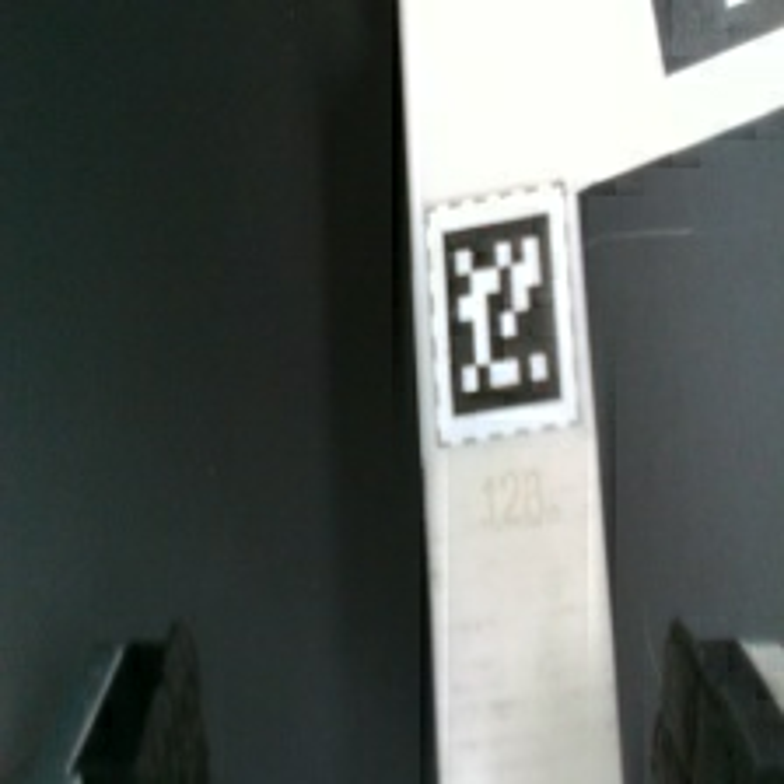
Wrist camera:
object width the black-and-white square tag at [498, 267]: 2.5 centimeters
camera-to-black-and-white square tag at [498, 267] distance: 10.3 centimeters
